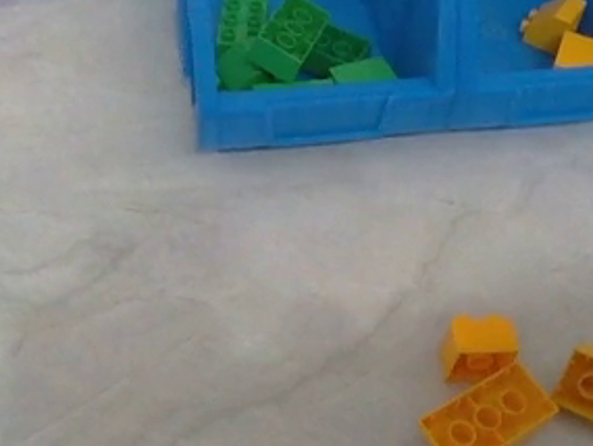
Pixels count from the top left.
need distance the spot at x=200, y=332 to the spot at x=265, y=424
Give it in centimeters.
~6.2 centimeters.
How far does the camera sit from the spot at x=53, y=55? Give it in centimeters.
~56.1 centimeters.
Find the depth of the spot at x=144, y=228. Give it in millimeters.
~474 millimeters.
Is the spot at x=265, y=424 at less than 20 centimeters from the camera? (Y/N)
N.
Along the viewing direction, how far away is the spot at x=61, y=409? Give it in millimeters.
~402 millimeters.
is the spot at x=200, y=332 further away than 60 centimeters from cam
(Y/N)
N.
